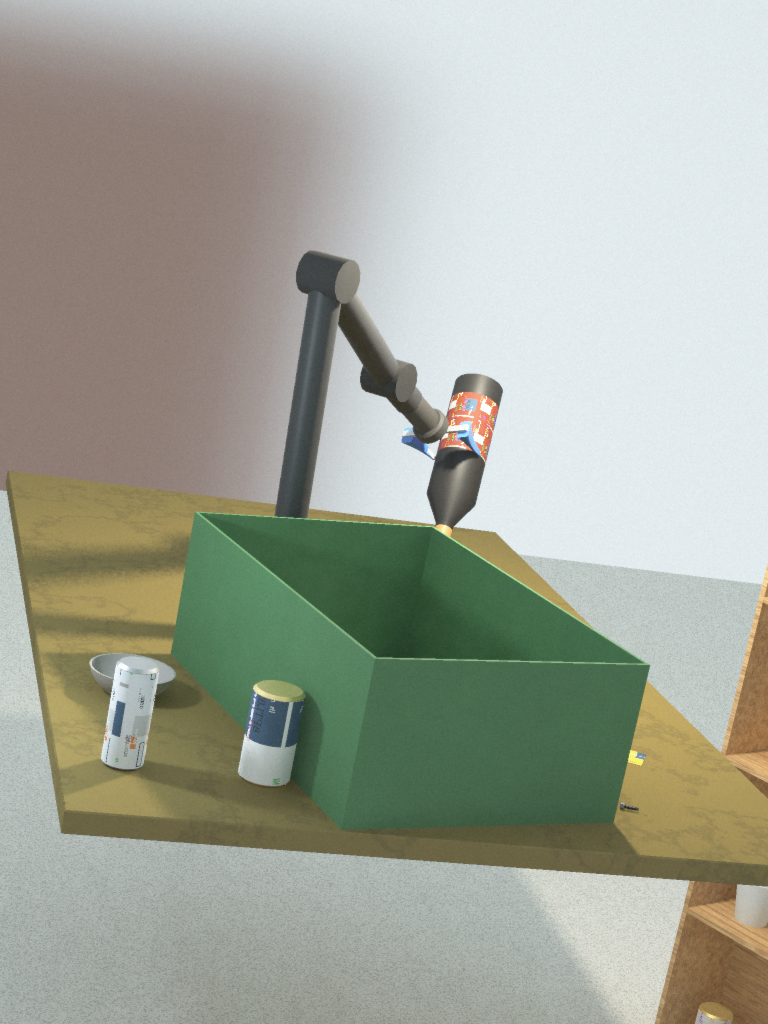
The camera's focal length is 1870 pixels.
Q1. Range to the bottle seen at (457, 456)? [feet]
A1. 10.6

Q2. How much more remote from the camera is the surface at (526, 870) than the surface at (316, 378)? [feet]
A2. 5.2

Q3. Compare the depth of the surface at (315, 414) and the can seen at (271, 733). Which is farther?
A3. surface at (315, 414)

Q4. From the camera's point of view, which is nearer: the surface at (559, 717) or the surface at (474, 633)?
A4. surface at (559, 717)

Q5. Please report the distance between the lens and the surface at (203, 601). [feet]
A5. 8.8

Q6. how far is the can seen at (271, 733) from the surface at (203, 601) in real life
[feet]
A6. 1.3

